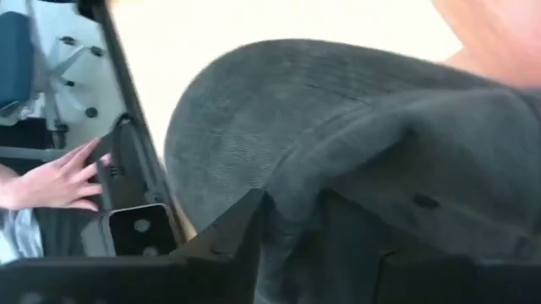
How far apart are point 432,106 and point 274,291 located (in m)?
0.10

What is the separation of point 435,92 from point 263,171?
74mm

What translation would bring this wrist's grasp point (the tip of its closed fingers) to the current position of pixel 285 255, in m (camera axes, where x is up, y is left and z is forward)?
(-0.022, 0.004, 0.000)

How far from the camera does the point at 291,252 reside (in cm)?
10.8

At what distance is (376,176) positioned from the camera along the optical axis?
0.11 m

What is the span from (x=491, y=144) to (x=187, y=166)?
0.434 feet

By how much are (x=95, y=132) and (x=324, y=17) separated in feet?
6.76

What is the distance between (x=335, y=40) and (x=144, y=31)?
6.55 inches

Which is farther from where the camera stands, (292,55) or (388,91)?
(292,55)

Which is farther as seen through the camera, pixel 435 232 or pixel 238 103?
pixel 238 103

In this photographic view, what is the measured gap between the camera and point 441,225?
10.9 centimetres

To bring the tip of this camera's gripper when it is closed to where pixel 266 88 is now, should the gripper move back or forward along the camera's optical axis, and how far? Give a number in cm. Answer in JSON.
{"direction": "forward", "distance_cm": 2.4}

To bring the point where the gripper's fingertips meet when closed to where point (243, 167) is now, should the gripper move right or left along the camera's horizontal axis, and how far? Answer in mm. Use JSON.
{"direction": "left", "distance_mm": 22}

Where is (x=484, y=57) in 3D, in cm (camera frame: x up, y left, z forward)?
(4.1, -9.3, 11.7)

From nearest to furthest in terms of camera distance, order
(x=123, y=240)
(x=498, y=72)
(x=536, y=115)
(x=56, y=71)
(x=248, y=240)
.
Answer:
(x=248, y=240) → (x=536, y=115) → (x=498, y=72) → (x=123, y=240) → (x=56, y=71)

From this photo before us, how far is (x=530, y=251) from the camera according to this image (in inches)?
3.91

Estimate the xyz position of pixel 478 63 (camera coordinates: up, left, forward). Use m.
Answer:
(0.039, -0.092, 0.118)

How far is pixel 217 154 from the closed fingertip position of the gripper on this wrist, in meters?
0.05

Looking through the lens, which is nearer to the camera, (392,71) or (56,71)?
(392,71)

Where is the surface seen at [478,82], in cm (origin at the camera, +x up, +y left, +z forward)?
(2.8, -8.2, 10.6)

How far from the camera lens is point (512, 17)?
113 millimetres

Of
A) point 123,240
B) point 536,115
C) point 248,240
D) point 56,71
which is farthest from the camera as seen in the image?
point 56,71

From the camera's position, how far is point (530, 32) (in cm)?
11.0

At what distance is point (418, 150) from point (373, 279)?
0.06 metres

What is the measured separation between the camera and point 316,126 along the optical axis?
0.11 m

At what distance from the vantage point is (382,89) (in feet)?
0.37

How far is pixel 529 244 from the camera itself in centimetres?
10.0
